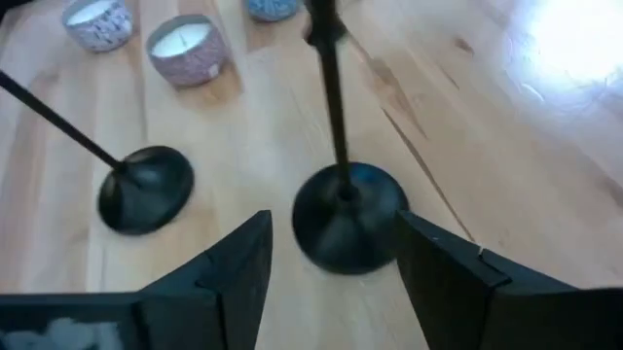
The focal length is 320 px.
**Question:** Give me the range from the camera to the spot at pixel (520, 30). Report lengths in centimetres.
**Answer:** Approx. 24.5 cm.

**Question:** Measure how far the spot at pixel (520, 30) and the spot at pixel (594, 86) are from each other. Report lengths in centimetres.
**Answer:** Approx. 7.0 cm.

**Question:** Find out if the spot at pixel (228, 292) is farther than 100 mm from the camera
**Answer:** No.

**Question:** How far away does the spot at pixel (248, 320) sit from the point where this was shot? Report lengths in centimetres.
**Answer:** Approx. 7.6 cm.

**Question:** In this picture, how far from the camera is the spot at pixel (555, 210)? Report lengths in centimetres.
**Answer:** Approx. 17.1 cm.

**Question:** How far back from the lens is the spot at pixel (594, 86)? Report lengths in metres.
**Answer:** Approx. 0.207 m.

